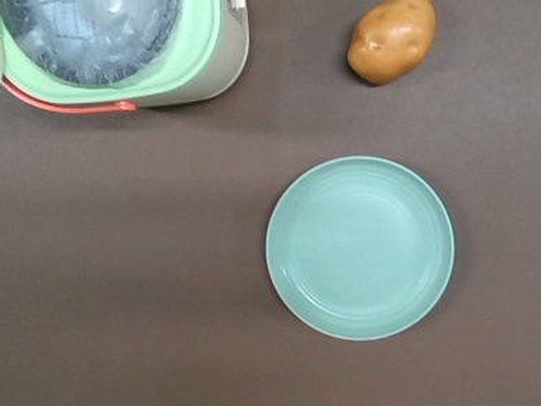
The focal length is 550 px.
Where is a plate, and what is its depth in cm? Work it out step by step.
Pixel: (358, 248)
Endpoints: (265, 248), (455, 248)
Apparent size = 455 − 265 = 190 px
Real size ≈ 20.3 cm
Distance = focal length × real size / apparent size = 550 × 20.3 / 190 = 58.8 cm
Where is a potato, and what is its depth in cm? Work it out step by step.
Pixel: (390, 35)
Endpoints: (350, 68), (433, 9)
Apparent size = √((433 − 350)² + (68 − 9)²) = 102 px
Real size ≈ 9.1 cm
Distance = focal length × real size / apparent size = 550 × 9.1 / 102 = 49.1 cm
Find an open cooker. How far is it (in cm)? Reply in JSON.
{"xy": [97, 11], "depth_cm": 38.6}
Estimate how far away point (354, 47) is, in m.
0.51
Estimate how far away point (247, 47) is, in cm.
52.7
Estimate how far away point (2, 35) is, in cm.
39.6
